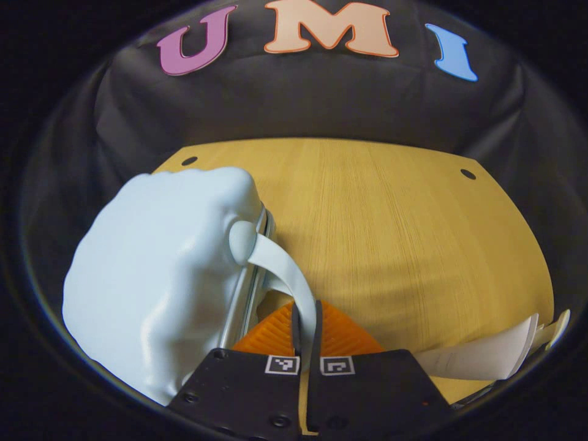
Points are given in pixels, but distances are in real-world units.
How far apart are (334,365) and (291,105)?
59.1 centimetres

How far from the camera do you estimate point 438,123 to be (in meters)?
0.402

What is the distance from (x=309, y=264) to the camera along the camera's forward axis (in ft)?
0.860

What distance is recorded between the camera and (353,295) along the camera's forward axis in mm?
222

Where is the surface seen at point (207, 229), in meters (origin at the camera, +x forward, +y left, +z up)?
(0.119, 0.056, -0.007)

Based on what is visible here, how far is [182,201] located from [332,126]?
50.8cm

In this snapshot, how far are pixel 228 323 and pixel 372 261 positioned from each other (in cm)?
21.0

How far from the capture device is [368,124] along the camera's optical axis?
0.475m

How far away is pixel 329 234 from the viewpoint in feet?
0.974

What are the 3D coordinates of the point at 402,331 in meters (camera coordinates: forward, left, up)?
(0.175, -0.128, -0.155)

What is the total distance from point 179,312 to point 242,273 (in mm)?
58

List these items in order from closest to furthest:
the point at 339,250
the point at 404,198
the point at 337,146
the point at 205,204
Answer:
the point at 205,204 < the point at 339,250 < the point at 404,198 < the point at 337,146

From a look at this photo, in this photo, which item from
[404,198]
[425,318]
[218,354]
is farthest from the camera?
[404,198]

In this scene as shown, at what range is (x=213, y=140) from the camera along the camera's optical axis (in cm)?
58.4

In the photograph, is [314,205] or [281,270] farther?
[314,205]

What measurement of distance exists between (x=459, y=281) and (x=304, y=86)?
595mm

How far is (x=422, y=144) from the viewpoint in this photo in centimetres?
47.7

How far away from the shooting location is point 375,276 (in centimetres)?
23.7

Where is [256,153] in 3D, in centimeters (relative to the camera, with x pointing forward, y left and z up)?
(50.6, 10.7, 20.9)

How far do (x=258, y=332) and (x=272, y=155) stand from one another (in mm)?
481

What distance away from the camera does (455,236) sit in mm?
262

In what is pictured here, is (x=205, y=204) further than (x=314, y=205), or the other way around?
(x=314, y=205)
